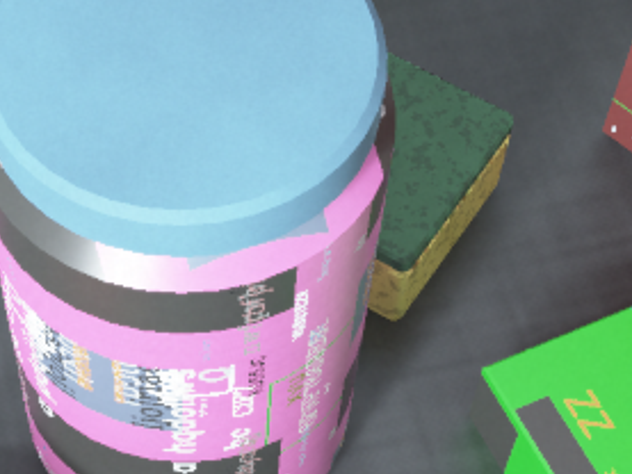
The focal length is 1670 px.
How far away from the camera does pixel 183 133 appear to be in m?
0.32

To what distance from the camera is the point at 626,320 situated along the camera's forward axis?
0.44 m

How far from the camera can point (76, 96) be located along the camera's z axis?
0.32 meters

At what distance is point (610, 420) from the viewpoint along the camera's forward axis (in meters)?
0.42

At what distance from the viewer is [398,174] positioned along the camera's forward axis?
45.7 cm

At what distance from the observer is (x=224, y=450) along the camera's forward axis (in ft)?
1.25

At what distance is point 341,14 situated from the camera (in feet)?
1.09

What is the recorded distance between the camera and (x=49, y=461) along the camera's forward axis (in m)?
0.42

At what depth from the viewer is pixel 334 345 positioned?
0.37m
